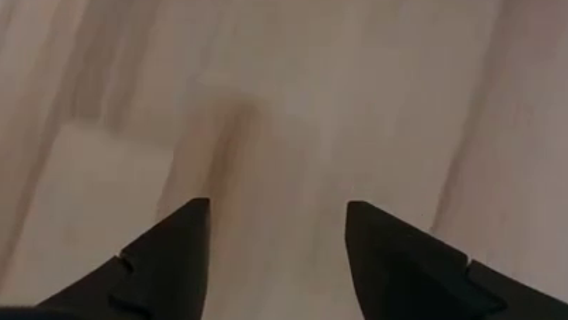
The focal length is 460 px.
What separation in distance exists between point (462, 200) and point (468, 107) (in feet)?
0.108

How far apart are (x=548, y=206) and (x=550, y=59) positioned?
0.172 ft

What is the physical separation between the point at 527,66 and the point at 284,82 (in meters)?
0.088

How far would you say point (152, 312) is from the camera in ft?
0.200

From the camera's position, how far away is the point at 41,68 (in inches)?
5.88

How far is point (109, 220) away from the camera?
0.151 metres

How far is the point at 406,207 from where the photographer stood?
6.42 inches

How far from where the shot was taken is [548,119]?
0.170 m

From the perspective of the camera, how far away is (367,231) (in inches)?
3.64

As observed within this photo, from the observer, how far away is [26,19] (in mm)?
149

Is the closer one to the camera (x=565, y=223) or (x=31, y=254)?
(x=31, y=254)

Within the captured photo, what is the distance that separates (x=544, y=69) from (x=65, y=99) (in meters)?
0.170

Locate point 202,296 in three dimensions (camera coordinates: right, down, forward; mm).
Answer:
(-18, 30, 98)

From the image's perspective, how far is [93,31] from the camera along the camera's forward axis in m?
0.152

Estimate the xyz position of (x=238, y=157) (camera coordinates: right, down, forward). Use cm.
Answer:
(-1.6, -0.1, 15.7)

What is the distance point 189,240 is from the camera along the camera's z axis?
82mm

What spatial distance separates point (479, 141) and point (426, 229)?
3.6 cm

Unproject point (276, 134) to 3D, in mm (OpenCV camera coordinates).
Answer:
(-3, -9, 158)

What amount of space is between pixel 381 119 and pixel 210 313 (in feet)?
0.292

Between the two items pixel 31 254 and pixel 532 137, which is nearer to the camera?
pixel 31 254
